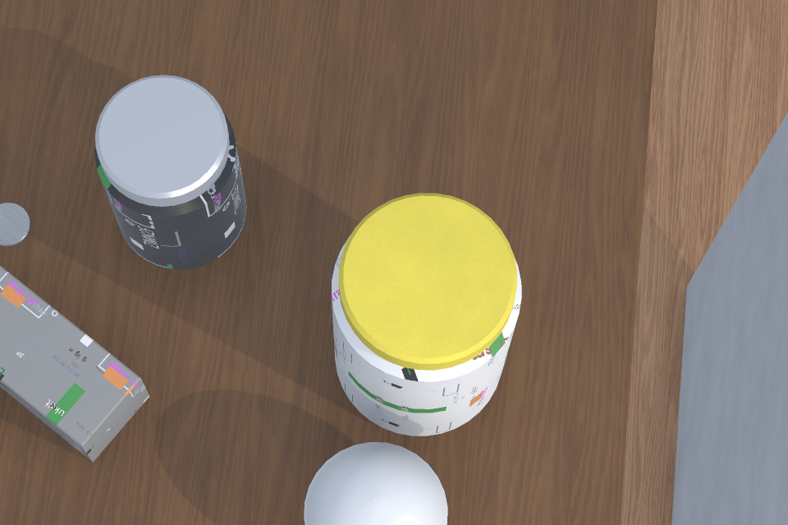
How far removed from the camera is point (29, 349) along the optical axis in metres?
0.88

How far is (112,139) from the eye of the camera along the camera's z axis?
84.0 cm

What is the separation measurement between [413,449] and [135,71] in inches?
9.63

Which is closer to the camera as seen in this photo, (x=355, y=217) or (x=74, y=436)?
(x=74, y=436)

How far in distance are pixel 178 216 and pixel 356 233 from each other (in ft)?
0.33

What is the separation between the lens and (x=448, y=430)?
90.3 centimetres

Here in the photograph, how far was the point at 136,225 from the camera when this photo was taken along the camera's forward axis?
872 millimetres

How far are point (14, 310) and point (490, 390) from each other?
0.23m

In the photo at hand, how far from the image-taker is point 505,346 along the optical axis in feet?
2.67

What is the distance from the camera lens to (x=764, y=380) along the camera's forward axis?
144.3cm

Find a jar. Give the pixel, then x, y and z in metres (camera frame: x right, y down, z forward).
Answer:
[423, 312], at (0.013, 0.021, 0.787)

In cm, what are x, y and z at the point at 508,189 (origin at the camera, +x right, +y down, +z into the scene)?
(5.8, -3.7, 94.9)

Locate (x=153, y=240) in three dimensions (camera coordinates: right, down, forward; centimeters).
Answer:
(-11.5, -1.0, 88.7)

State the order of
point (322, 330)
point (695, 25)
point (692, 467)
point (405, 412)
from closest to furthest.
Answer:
point (405, 412), point (322, 330), point (692, 467), point (695, 25)

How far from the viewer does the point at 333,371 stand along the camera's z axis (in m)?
0.92

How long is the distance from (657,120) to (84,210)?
44.54 inches

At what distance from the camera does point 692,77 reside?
6.542 feet
